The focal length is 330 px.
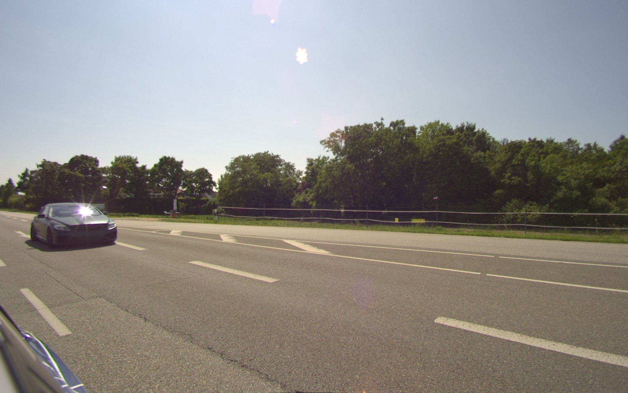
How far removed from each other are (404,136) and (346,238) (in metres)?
39.0

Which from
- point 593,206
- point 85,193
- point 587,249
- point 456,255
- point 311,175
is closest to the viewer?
point 456,255

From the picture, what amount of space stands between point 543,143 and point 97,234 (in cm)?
5975

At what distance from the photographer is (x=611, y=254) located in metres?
8.42

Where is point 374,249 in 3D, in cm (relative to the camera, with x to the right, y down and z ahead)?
(189, 152, 944)

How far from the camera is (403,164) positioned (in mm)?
50871

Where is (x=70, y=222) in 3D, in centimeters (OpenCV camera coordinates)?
(-841, 93, 1148)

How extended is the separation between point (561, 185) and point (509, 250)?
121 ft

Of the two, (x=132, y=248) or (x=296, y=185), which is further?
(x=296, y=185)

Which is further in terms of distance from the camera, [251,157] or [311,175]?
[251,157]

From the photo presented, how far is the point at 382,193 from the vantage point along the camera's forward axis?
52.2 meters

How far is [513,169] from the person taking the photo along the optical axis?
39705mm

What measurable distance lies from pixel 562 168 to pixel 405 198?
20.0 m

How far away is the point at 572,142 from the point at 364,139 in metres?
26.2

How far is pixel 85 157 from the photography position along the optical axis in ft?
240

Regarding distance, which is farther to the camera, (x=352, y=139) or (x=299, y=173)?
(x=299, y=173)

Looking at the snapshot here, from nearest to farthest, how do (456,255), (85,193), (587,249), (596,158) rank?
(456,255) < (587,249) < (596,158) < (85,193)

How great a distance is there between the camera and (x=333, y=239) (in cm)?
1219

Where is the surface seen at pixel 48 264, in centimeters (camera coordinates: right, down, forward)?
(-625, 162, 783)

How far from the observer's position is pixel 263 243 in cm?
1125

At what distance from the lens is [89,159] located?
7360 cm

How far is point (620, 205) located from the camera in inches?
1331

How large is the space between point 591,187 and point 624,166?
12070 mm
